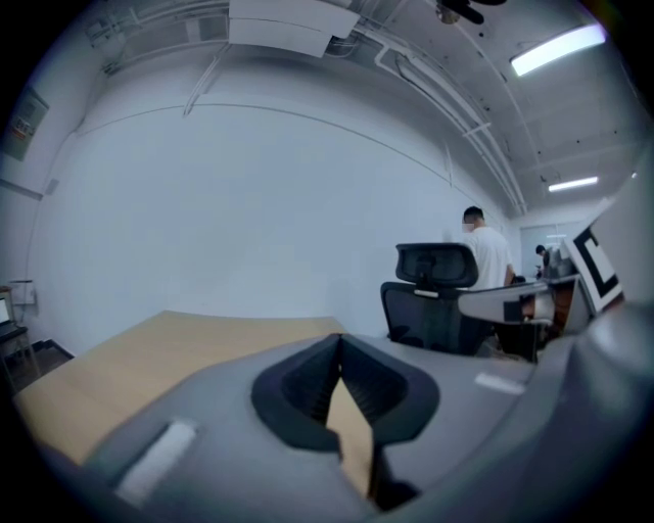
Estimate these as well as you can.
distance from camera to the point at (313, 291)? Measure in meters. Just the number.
0.910
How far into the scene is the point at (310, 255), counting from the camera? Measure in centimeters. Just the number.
91.0
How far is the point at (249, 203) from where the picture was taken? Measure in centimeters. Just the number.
79.2
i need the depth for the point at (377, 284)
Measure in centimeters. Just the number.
109.4
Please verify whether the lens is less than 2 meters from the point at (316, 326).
Yes
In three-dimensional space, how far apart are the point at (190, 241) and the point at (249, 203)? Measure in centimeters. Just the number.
39.2
